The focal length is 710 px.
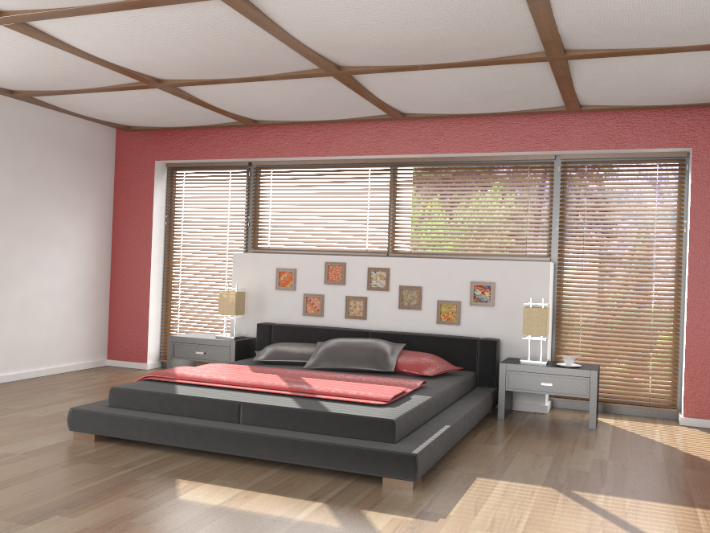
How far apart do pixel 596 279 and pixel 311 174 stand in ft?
8.98

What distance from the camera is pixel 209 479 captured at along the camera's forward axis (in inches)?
141

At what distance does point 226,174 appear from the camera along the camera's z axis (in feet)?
23.4

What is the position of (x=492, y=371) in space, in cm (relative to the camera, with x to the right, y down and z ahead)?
(109, 82, 563)

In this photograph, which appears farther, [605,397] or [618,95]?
[605,397]

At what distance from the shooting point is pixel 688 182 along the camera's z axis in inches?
221

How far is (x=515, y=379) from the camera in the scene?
5.32 m

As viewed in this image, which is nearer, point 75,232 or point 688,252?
point 688,252

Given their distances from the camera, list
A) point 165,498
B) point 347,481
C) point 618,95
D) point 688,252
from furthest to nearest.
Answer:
point 688,252
point 618,95
point 347,481
point 165,498

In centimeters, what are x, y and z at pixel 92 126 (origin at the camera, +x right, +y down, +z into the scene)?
(-259, -138, 703)

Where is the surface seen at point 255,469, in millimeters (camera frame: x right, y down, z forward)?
(-532, 1081, 3790)

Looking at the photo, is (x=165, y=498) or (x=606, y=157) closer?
(x=165, y=498)

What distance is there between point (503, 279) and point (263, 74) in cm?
252

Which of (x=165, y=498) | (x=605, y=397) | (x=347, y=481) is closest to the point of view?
(x=165, y=498)

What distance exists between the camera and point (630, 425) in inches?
209

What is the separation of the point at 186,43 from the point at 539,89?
2.36 metres

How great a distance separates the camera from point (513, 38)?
3.85m

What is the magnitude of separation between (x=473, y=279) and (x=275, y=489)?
295 cm

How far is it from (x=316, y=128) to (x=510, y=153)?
178 centimetres

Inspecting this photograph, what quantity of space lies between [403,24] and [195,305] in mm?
4351

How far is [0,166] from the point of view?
602cm

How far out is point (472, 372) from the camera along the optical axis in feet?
18.4

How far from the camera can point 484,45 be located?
3933 mm
